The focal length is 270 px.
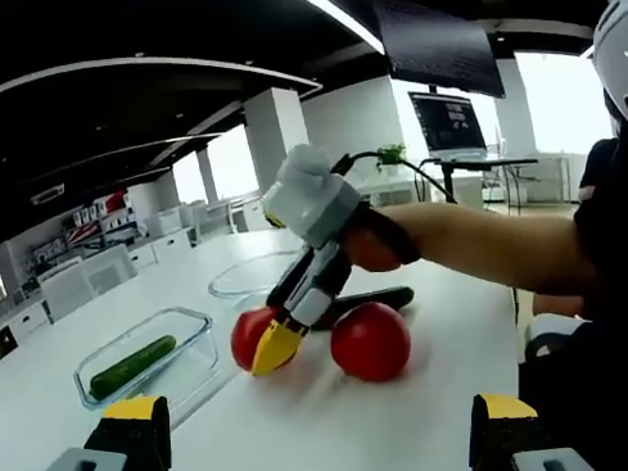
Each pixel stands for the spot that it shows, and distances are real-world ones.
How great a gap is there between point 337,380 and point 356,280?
0.236 metres

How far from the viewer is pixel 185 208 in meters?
2.514

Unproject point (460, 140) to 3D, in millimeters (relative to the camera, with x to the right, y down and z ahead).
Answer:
(512, -352, 825)

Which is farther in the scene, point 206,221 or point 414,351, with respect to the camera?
point 206,221

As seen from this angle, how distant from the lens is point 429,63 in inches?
27.08

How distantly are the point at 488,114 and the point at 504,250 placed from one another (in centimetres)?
435.8

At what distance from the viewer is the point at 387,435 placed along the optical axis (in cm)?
16.4

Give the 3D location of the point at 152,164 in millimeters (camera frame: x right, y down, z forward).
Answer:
(-3927, -1830, 5653)

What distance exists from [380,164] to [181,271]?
239.1cm

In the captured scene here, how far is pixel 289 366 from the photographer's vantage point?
0.916ft

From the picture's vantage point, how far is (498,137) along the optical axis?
10.758 ft

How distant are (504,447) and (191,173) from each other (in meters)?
6.569

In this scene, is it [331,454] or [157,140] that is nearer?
[331,454]

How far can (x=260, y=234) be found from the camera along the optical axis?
1.085 meters

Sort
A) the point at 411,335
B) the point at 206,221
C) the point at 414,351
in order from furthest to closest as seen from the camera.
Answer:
the point at 206,221
the point at 411,335
the point at 414,351

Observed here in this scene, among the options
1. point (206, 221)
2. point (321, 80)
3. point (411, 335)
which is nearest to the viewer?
point (411, 335)

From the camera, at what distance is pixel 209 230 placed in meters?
2.629

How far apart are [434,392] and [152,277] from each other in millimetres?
944

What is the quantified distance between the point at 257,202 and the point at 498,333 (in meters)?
3.169

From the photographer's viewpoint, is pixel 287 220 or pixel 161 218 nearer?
pixel 287 220

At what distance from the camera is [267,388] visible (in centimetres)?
25.0

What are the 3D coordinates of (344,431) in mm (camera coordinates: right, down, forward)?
(25, 159, 178)

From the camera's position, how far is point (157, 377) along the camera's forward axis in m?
0.288
